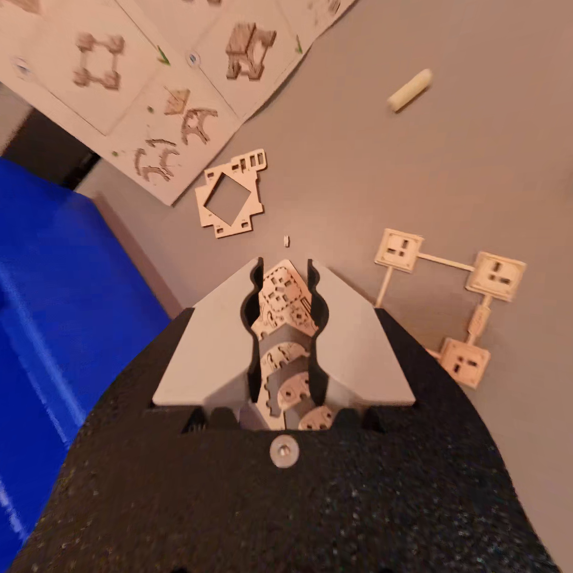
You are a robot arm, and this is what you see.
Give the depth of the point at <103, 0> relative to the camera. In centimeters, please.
Somewhere near 13.7 centimeters.
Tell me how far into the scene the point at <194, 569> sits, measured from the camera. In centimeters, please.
Its depth is about 3.7 centimeters.
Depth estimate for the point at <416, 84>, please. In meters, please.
Close to 0.156 meters.
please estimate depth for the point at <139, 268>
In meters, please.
Depth: 0.228 meters.
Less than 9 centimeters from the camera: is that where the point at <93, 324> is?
no
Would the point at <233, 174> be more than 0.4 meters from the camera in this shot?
no
